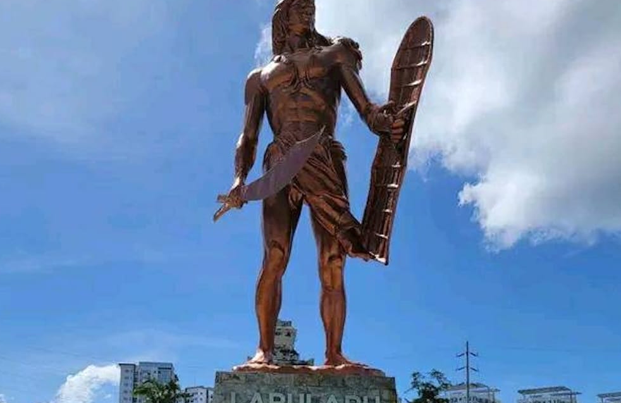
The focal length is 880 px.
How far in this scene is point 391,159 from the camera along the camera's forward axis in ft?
29.1

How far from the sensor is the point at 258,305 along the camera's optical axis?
8.60 metres

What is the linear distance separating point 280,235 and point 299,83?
1.59 metres

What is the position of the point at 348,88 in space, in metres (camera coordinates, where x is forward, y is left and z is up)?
(9.06, -0.40, 1.17)

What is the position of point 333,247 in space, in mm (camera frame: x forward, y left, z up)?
(8690, -229, -457)

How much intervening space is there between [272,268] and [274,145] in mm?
1275

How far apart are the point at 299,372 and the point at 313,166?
204cm

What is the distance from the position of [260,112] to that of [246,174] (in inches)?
27.7

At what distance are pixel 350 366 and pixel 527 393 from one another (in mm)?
56591

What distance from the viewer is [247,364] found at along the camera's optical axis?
8.29 m

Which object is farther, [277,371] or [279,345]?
[279,345]

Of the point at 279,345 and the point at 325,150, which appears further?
the point at 279,345

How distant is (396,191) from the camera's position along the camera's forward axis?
868 centimetres

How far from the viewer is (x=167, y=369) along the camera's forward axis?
71184 mm

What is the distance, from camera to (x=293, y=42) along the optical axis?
9.34 metres

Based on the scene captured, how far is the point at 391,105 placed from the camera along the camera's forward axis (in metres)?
8.85

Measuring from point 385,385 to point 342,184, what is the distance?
2.05 m

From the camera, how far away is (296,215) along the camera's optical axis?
8.97 meters

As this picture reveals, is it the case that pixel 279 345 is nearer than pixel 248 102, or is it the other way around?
pixel 248 102

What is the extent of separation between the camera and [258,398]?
8.05 meters

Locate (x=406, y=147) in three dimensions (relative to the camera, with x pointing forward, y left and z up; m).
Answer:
(8.76, -0.97, 0.54)
